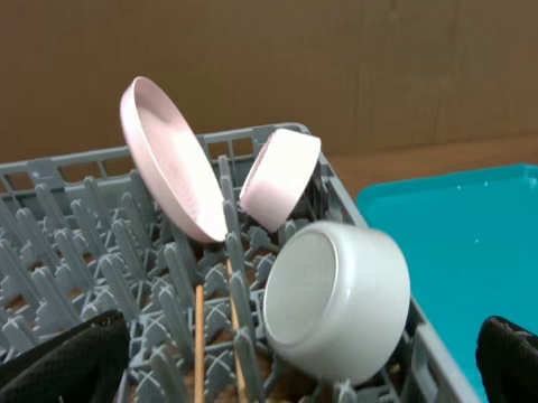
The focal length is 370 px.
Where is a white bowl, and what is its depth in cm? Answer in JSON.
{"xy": [337, 294], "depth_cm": 21.7}
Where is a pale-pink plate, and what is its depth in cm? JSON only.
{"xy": [173, 163], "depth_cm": 40.1}
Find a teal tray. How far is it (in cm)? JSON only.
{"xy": [523, 252], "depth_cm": 39.8}
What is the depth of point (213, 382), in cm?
27.6
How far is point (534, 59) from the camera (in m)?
0.580
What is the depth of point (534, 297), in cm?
34.7
